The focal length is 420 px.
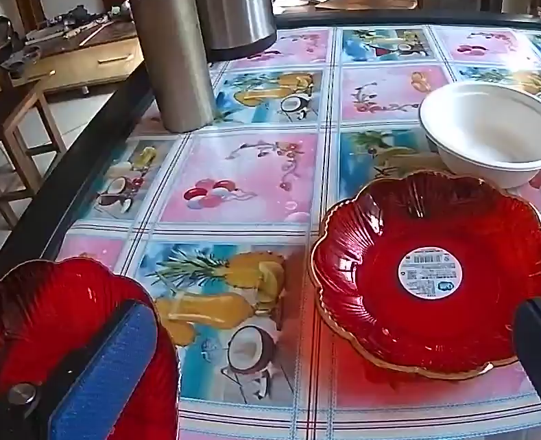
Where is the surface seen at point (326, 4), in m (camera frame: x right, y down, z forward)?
(0.223, -0.926, 1.646)

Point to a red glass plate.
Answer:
(437, 277)

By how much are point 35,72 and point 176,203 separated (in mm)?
2486

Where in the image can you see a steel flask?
(169,37)

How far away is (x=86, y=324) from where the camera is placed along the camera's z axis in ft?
0.85

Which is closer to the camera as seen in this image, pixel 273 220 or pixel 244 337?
pixel 244 337

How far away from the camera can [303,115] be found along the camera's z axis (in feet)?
1.41

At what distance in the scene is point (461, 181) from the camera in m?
0.29

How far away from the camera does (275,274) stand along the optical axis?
29.0 centimetres

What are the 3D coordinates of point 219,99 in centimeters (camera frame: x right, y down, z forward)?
(-6.3, -14.1, 48.5)

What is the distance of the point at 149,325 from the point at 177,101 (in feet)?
1.14

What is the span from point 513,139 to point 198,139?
1.018 ft

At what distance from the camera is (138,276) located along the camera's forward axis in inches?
12.05

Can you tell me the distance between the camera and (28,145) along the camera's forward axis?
1876 mm

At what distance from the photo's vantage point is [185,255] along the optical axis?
316 mm

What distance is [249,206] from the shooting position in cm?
34.4

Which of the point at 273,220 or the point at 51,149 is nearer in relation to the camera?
the point at 273,220

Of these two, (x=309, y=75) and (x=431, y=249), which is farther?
(x=309, y=75)

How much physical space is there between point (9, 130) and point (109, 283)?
4.479 feet
